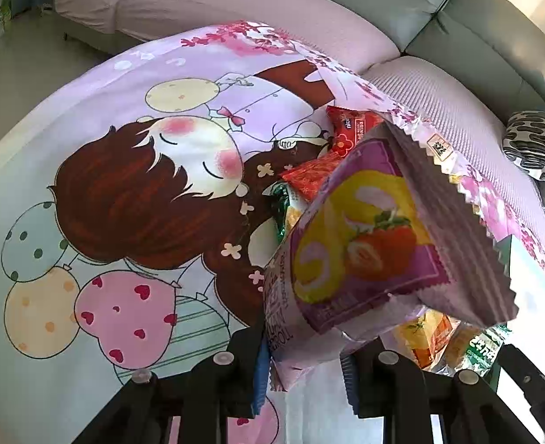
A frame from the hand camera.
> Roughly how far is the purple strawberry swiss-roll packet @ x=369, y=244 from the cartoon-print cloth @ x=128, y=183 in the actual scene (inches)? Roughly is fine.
The purple strawberry swiss-roll packet @ x=369, y=244 and the cartoon-print cloth @ x=128, y=183 sit about 7 inches from each other.
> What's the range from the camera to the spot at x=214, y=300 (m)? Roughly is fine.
The spot at x=214, y=300 appears at a camera distance of 0.16 meters.
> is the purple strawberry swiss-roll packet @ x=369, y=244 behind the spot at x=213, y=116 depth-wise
no
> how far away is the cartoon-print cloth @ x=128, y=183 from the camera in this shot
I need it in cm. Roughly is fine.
The cartoon-print cloth @ x=128, y=183 lies at roughly 17 centimeters from the camera.
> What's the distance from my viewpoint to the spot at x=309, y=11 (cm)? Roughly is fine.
The camera sees the spot at x=309, y=11 at a depth of 55 centimeters.
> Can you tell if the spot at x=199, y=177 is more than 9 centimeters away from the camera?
yes
